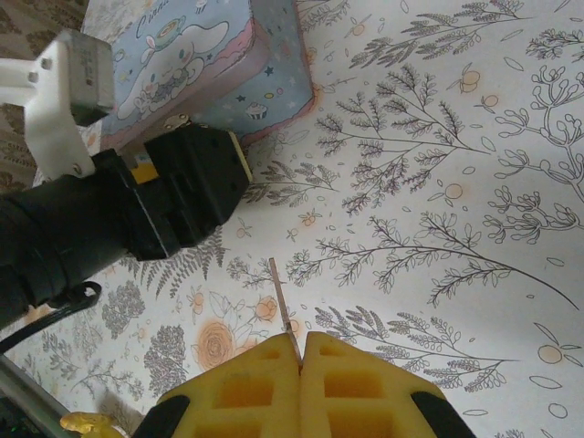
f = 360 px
The spot at <538, 314> and the tin at <210, 64>: which is further from the camera? Answer in a sentence.
=> My answer is the tin at <210, 64>.
Tell me which of the spot at <55, 370> and the spot at <363, 320> sits nearer to the lens. Answer in a sentence.
=> The nearer one is the spot at <363, 320>.
depth from camera for the spot at <169, 99>
Answer in a sentence.
=> That's 24.4 cm.
